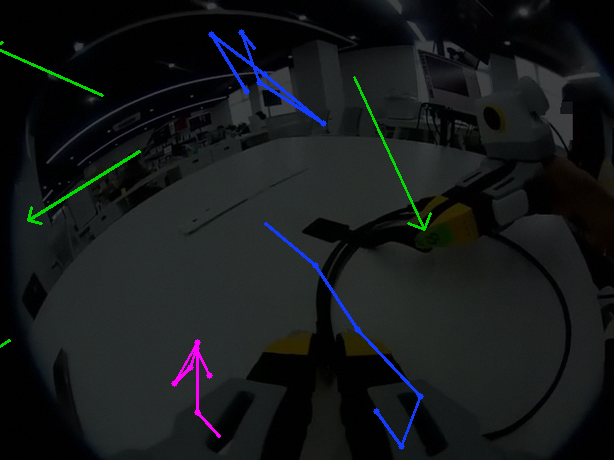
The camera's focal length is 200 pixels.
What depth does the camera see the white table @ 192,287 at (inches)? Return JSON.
{"estimate_in": 6.9}
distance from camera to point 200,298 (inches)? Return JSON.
{"estimate_in": 6.4}
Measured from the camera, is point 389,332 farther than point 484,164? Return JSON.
{"estimate": false}
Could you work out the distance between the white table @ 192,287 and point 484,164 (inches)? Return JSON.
{"estimate_in": 13.1}
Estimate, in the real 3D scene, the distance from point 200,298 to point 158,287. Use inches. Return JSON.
{"estimate_in": 3.1}
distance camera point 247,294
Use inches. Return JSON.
{"estimate_in": 6.4}
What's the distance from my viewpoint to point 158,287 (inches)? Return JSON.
{"estimate_in": 7.0}
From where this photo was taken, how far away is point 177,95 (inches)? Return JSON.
{"estimate_in": 134.3}
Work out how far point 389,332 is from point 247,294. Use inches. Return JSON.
{"estimate_in": 4.7}
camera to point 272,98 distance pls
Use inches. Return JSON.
{"estimate_in": 117.3}
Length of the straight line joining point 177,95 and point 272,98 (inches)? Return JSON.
{"estimate_in": 133.3}
